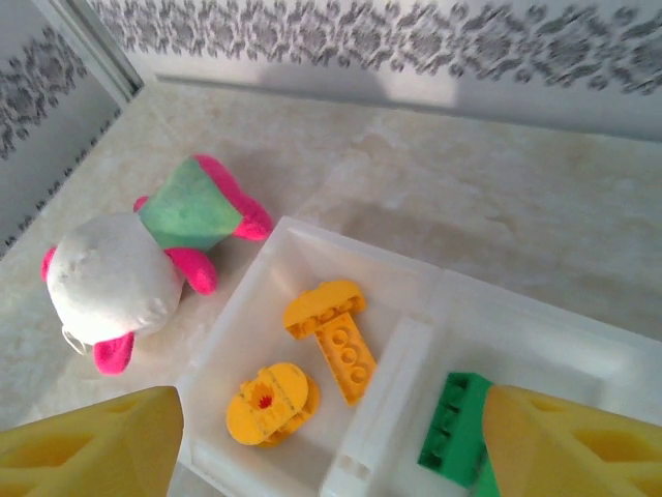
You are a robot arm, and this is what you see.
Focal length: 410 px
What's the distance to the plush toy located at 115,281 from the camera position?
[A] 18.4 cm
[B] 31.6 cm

[B]

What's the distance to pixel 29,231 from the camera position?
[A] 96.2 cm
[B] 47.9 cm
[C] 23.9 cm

[B]

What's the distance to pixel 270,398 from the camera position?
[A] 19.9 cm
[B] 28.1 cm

[B]

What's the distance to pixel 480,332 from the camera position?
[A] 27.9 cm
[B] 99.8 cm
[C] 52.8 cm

[A]

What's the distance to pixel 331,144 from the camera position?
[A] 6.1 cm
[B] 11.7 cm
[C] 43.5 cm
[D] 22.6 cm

[C]

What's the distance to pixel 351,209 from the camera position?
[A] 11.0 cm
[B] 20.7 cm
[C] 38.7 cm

[C]

